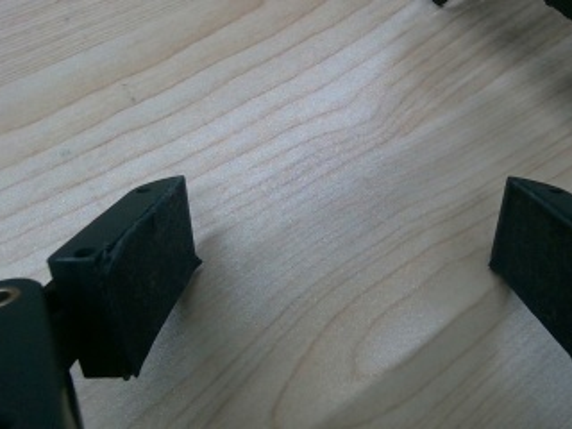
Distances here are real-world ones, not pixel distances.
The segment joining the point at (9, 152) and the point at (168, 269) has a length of 9.8 cm.
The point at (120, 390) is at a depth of 10.3 cm.
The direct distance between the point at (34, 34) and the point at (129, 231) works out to 13.8 cm.
